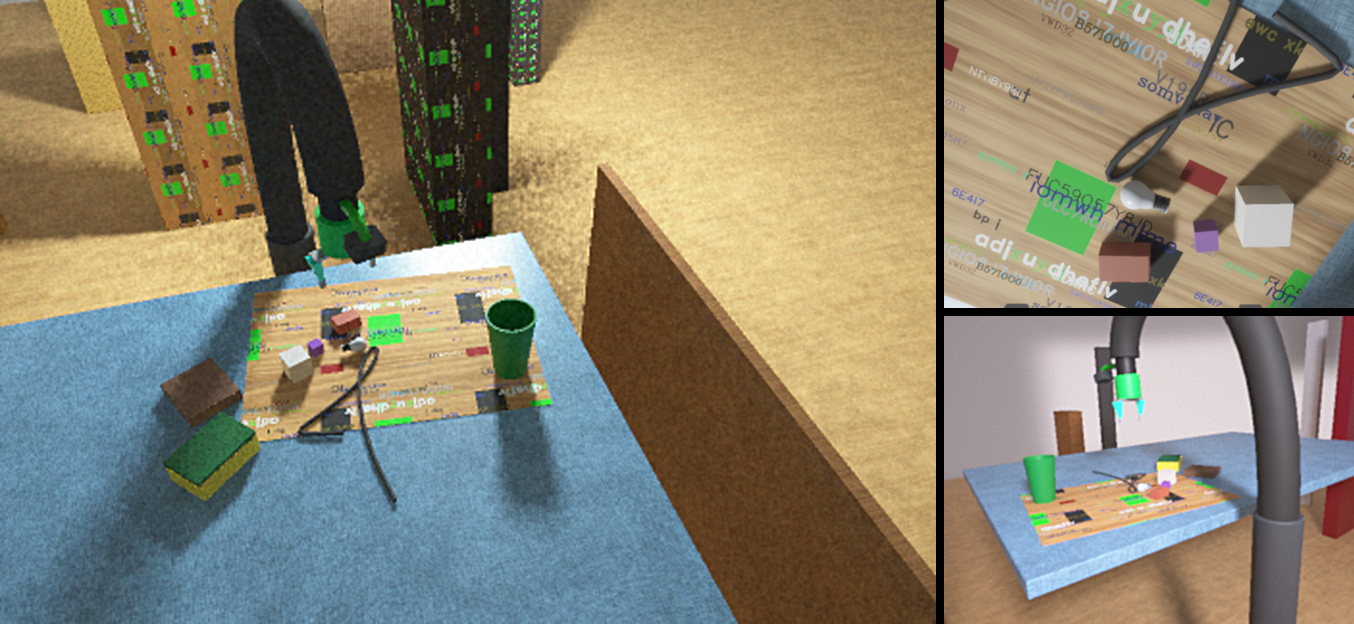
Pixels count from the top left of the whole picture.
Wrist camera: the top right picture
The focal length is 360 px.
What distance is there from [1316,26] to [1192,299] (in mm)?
256

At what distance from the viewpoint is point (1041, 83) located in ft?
0.93

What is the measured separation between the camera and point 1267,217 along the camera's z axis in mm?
273

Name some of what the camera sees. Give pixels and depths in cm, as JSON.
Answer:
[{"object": "cube", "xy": [1206, 235], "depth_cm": 29.9}, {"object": "bulb", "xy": [1143, 197], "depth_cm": 28.9}, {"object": "block", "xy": [1263, 216], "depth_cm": 27.3}]

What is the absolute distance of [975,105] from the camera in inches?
11.48

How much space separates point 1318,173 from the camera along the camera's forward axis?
299mm

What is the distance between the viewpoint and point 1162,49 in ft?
0.90

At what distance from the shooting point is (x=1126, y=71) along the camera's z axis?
27.9 centimetres

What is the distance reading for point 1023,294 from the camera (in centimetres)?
34.5

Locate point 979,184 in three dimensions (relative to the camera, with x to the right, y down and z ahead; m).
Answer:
(-0.143, 0.026, 0.312)

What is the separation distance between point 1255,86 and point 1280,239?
0.12m

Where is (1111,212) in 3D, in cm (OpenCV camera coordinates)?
(-3.3, 5.0, 31.6)

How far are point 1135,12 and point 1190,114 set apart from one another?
8.6cm

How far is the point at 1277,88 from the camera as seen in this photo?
273 mm
